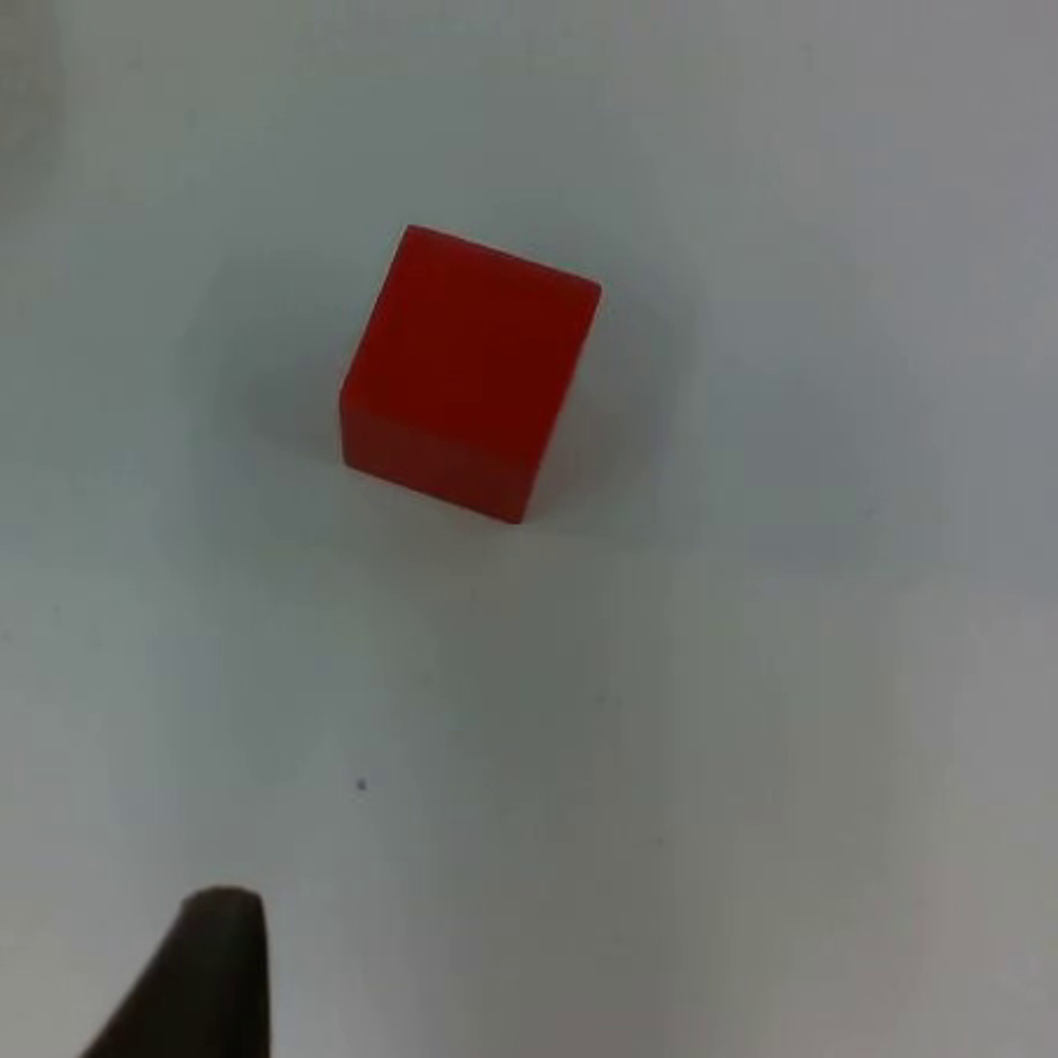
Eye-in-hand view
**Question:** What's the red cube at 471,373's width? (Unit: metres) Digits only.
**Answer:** 0.050

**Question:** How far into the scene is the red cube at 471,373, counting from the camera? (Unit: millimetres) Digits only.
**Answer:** 330

